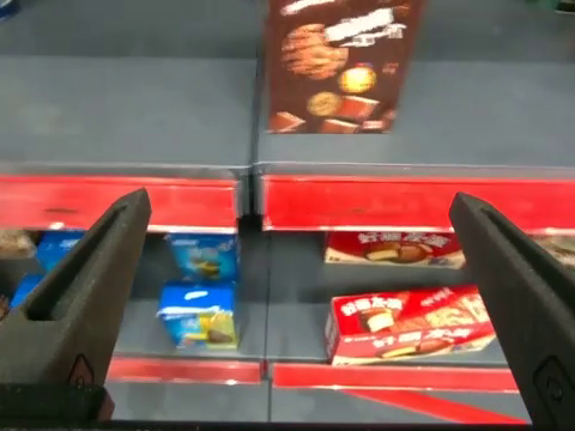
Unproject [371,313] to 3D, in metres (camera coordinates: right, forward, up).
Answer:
(0.116, 0.544, -0.134)

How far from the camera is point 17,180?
26.5 centimetres

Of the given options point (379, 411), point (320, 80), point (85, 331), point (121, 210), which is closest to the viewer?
point (85, 331)

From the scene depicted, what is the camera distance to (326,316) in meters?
0.654

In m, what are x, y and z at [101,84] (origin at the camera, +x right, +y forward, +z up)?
(-0.159, 0.329, 0.112)

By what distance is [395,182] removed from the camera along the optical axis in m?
0.283

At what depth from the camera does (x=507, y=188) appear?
287 millimetres

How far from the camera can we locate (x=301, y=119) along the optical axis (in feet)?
0.944

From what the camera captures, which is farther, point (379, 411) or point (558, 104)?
point (379, 411)

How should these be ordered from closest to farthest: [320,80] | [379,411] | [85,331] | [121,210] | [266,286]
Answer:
[85,331] → [121,210] → [320,80] → [266,286] → [379,411]

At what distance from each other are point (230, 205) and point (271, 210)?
0.097ft

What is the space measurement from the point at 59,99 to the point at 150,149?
103 millimetres

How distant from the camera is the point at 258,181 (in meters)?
0.278

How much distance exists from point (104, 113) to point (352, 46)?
0.197m

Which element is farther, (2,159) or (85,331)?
(2,159)

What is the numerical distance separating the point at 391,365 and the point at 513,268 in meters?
0.572

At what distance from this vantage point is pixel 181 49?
1.200ft

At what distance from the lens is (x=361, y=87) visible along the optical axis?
27.1 centimetres

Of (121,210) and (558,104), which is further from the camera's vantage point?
(558,104)

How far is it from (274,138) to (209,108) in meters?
0.064

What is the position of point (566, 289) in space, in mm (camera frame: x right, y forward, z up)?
(60, 86, -16)

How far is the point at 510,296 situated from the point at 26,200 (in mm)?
299

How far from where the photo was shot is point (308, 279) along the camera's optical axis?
70.0 centimetres
